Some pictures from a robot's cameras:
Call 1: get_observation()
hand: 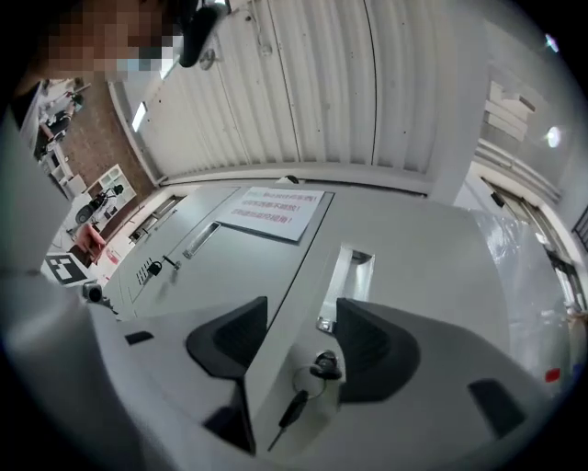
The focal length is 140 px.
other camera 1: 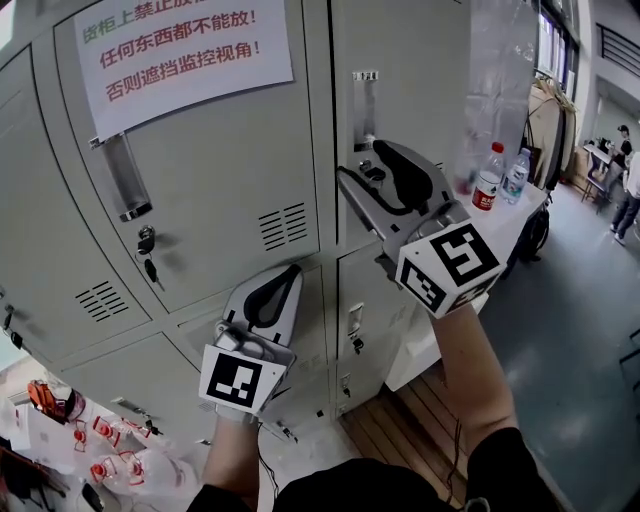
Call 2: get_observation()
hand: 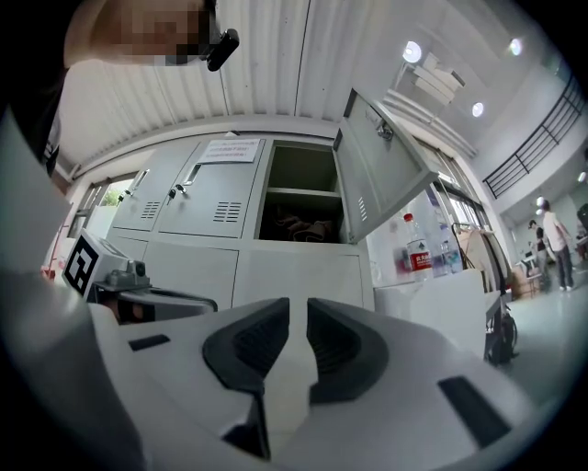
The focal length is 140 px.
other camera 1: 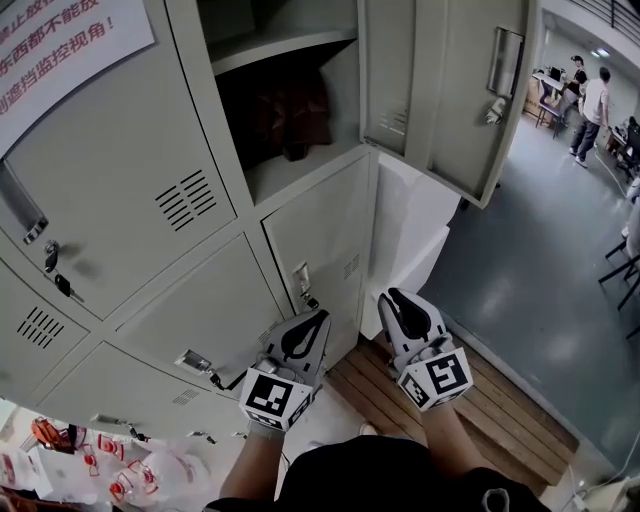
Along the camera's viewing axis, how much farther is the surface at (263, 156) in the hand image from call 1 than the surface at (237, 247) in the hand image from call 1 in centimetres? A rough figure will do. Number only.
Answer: 133
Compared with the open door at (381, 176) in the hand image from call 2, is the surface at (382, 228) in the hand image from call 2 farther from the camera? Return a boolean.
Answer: true
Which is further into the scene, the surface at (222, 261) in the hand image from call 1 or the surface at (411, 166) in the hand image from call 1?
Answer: surface at (411, 166) in the hand image from call 1
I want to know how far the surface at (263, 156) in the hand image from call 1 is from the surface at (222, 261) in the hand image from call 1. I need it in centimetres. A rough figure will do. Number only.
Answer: 170
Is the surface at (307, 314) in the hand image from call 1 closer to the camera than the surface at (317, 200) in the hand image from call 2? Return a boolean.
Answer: true
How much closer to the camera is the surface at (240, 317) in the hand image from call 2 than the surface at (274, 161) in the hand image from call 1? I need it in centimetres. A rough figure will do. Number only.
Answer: 149
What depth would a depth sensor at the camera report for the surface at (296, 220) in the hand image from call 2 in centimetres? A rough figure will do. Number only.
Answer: 45
